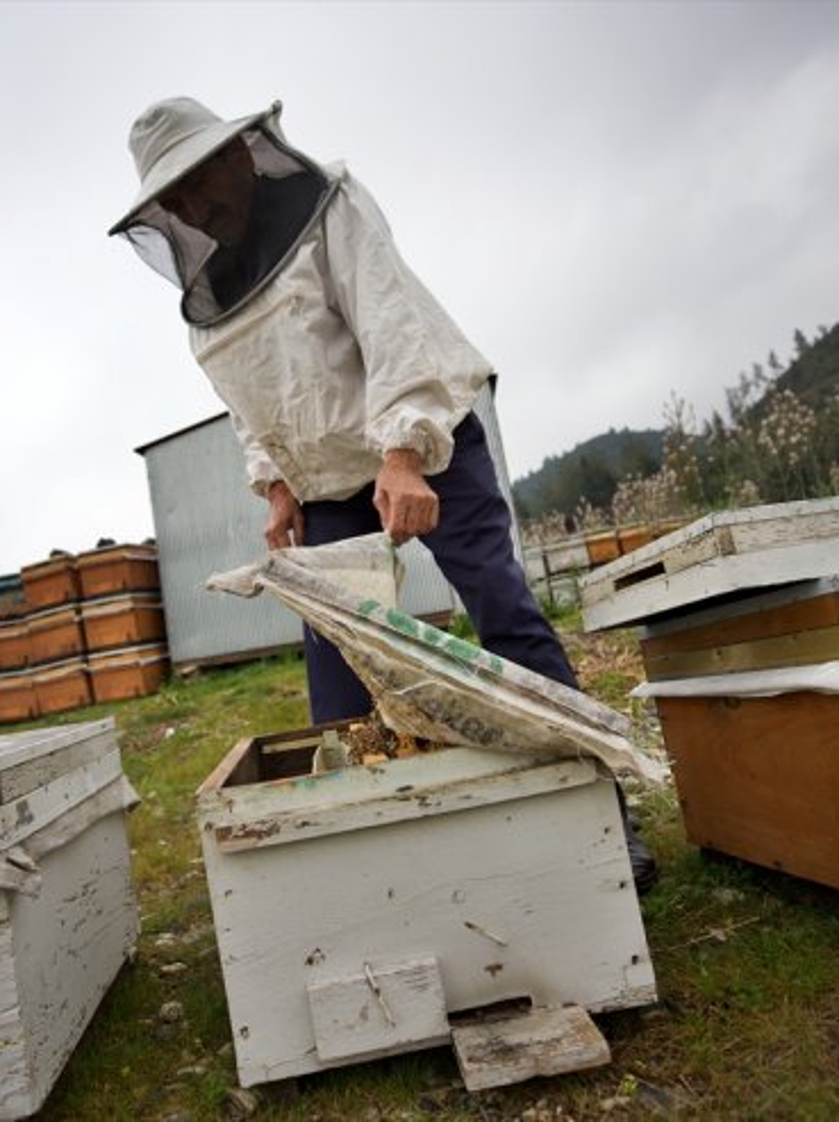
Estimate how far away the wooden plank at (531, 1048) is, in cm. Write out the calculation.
Edges: (457, 1060), (600, 1030)
Real span ≈ 25.3 cm
Span in the image = √((600 - 457)² + (1060 - 1030)²) = 146 px
Focal length ≈ 750 px
Distance from the camera = focal length × real span / span in the image = 750 × 25.3 / 146 = 130.0 cm
